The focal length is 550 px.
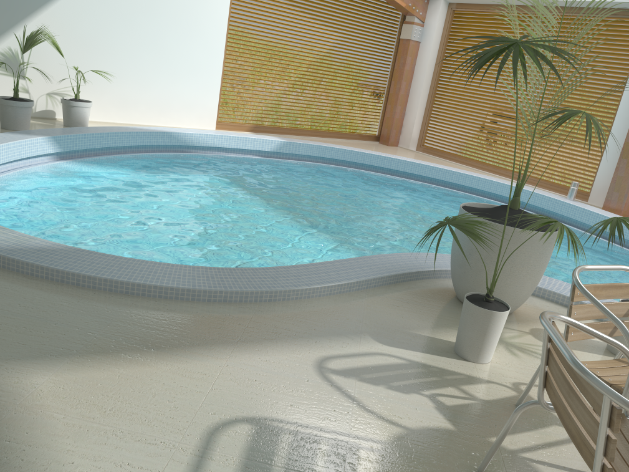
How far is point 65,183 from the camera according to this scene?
592 centimetres

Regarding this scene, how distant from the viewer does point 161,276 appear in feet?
10.6

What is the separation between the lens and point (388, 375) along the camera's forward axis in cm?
274

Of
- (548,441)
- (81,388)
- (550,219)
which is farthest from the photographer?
(550,219)

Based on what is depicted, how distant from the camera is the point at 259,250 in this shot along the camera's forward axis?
495 cm

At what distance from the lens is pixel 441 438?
7.64 ft

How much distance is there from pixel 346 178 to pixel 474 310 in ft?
20.1

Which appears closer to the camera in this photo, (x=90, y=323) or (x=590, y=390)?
(x=590, y=390)

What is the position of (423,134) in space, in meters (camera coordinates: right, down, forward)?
(2.33, -2.16, 11.82)

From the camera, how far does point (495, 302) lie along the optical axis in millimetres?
3062

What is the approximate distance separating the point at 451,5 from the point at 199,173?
22.2 feet

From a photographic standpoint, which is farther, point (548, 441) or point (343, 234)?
point (343, 234)

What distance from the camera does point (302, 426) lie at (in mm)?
2241

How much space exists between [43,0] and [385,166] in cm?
579

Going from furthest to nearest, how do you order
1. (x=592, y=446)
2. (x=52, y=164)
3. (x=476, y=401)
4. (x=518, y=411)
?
(x=52, y=164), (x=476, y=401), (x=518, y=411), (x=592, y=446)

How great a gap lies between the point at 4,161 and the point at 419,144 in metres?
8.32

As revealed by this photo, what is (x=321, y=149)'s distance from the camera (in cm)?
973

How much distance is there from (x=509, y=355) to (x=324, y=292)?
45.8 inches

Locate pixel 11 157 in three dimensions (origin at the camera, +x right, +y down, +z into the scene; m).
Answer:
(-3.24, -0.84, 5.91)

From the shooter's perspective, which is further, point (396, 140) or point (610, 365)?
point (396, 140)

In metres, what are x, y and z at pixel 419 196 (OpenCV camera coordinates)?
(1.62, -0.62, 8.58)

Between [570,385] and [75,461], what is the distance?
164cm

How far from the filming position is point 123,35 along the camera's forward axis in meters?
8.23
